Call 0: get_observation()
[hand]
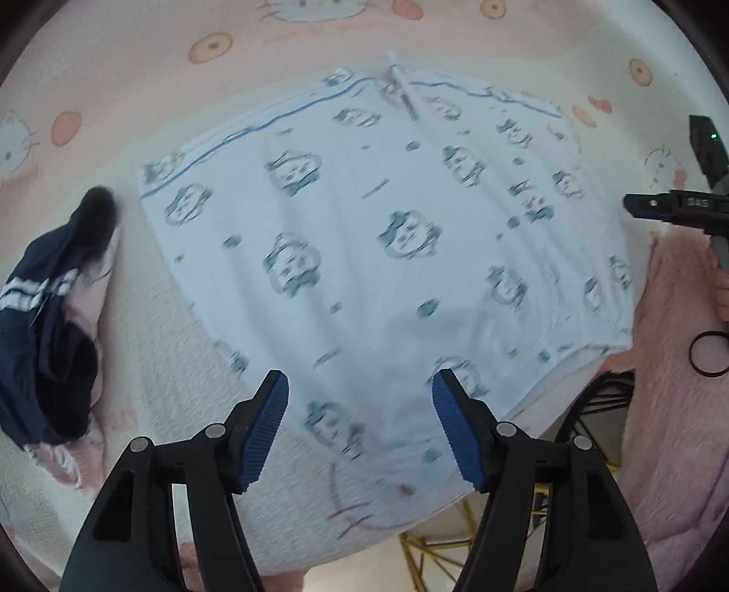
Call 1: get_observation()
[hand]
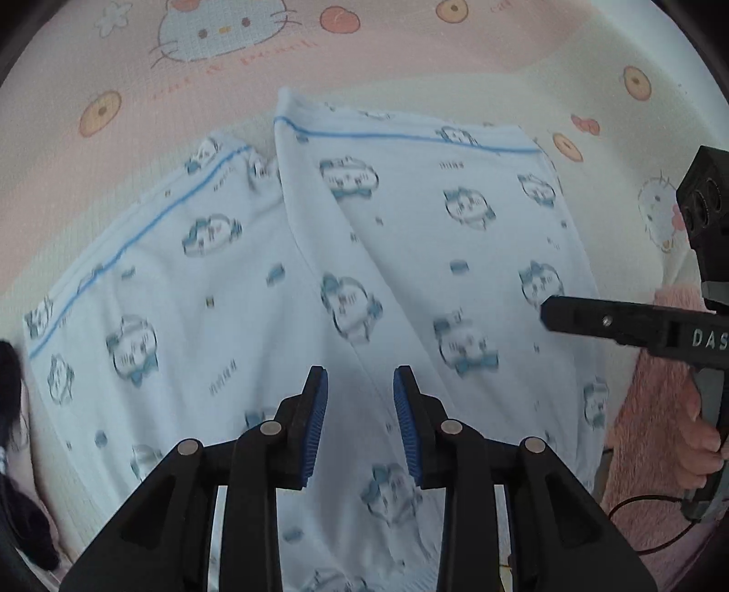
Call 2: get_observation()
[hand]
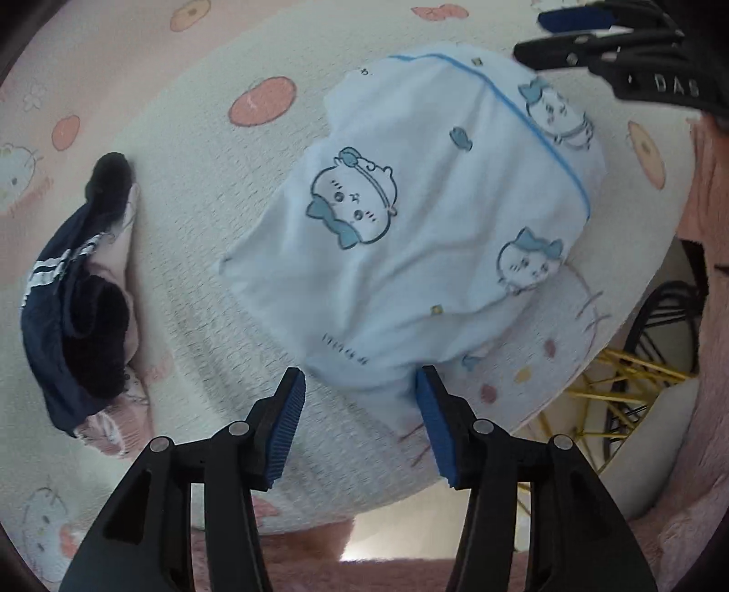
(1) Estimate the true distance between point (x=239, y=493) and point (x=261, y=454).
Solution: 1.8 cm or so.
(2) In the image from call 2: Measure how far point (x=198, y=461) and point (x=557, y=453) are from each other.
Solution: roughly 10.4 cm
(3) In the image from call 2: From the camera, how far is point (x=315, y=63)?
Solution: About 17.1 cm.
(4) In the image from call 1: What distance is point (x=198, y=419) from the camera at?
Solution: It's about 12.8 cm away.
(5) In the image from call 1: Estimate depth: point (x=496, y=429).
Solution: Approximately 14.0 cm.
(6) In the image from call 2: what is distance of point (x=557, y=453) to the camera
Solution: Looks like 5.7 cm.
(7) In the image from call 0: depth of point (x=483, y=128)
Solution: Around 26.8 cm.
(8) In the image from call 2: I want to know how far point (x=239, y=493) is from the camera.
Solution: Roughly 4.9 cm from the viewpoint.
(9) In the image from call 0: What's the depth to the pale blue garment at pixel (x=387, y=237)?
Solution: Approximately 21.6 cm.
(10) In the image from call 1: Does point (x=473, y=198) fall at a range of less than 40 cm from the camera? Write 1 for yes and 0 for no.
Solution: 1
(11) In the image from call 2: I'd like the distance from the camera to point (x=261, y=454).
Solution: Its depth is about 6.7 cm.
